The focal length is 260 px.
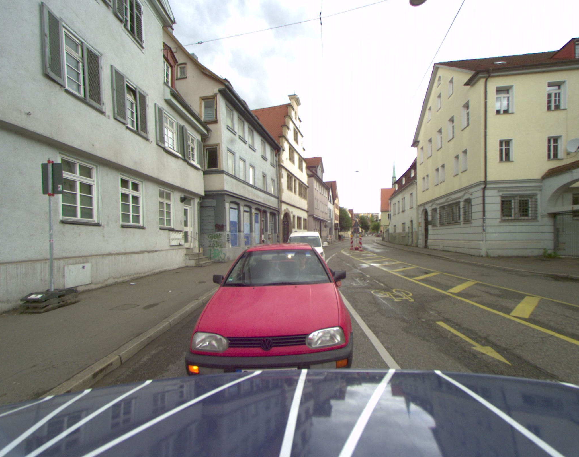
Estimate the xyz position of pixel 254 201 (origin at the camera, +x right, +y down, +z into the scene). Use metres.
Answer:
(-2.40, -1.89, 18.39)

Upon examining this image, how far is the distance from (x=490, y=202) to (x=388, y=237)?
32495 mm

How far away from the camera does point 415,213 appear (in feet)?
91.2

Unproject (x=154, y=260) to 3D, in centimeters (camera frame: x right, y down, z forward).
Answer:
(-495, 119, 990)

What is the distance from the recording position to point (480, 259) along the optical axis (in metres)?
14.7

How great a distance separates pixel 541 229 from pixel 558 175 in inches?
122

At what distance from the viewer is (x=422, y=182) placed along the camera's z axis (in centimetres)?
2523

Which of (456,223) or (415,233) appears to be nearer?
(456,223)

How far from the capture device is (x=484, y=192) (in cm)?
1493

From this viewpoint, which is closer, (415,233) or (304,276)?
(304,276)

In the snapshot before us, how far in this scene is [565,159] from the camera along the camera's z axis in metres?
14.0

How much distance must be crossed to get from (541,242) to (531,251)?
85 centimetres

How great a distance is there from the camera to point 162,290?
25.3ft

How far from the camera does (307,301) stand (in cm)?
302

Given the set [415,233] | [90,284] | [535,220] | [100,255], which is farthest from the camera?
[415,233]

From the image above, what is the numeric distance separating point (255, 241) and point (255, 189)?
12.3 ft

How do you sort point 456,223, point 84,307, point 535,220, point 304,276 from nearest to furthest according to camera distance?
point 304,276 → point 84,307 → point 535,220 → point 456,223

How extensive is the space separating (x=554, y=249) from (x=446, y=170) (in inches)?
340

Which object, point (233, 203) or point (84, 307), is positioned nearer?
point (84, 307)

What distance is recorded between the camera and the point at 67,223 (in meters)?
6.78

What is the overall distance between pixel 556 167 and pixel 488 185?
3.62m

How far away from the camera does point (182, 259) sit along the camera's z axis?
12.0 m

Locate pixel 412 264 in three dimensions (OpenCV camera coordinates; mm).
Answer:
(6674, 1948, 13523)
